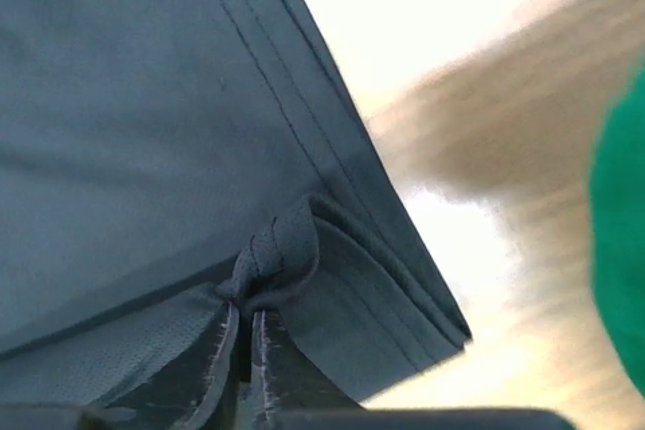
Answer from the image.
(1) How far are the pincers' tips from the black cloth at (x=90, y=110)? A rough figure will do. Use a full sentence.
Solution: Right now, the black cloth at (x=90, y=110) is 8 cm from the gripper tips.
